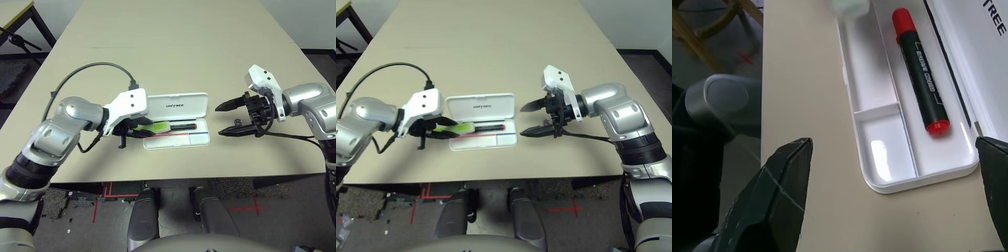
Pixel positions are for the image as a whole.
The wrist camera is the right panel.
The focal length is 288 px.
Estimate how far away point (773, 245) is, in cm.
8.1
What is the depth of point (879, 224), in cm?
19.8
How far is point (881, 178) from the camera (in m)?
0.208
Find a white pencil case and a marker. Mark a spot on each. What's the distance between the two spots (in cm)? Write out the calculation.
White pencil case: pixel (888, 152), depth ≈ 21.6 cm
Marker: pixel (922, 77), depth ≈ 22.4 cm
Offset across the image ≈ 6.4 cm
Depth offset = 22.4 - 21.6 = 0.8 cm
Distance = √(offset across the image² + depth offset²) = √(6.4² + 0.8²) = 6.4 cm
